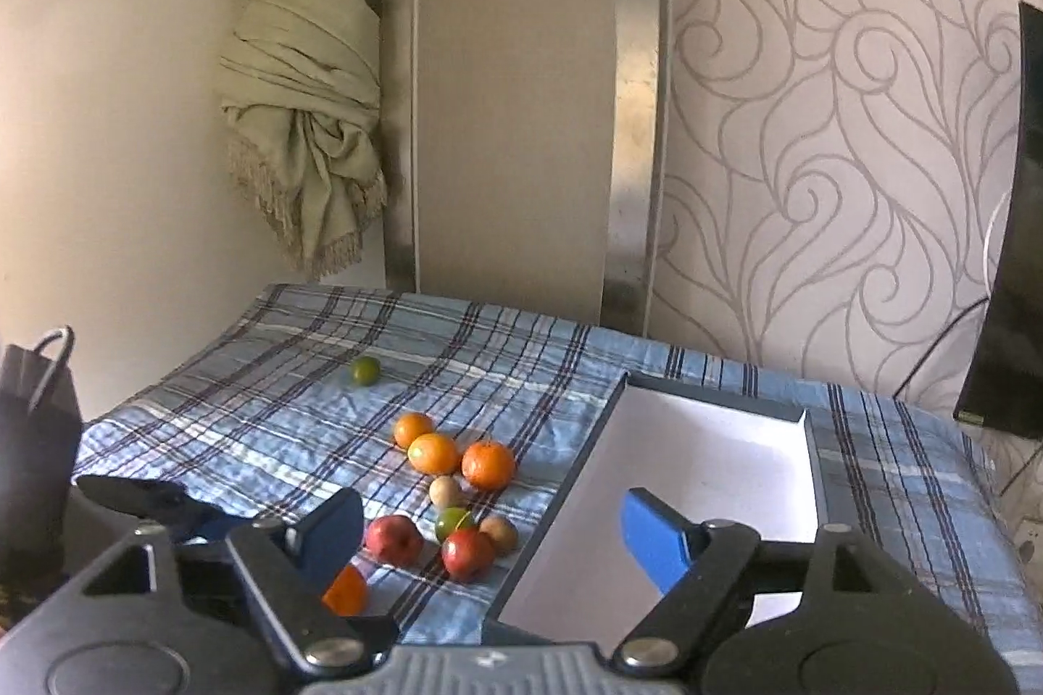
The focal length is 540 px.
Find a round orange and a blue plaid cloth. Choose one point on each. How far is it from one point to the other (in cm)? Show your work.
Round orange: pixel (486, 464), depth ≈ 37.7 cm
Blue plaid cloth: pixel (261, 422), depth ≈ 45.4 cm
Difference in the image plane ≈ 20.6 cm
Depth difference = 45.4 - 37.7 = 7.7 cm
Total distance = √(difference in the image plane² + depth difference²) = √(20.6² + 7.7²) = 22.0 cm
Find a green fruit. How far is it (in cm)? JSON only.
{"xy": [454, 517], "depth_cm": 33.1}
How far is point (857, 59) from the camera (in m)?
0.459
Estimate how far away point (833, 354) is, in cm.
62.0
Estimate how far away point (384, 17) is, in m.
0.639
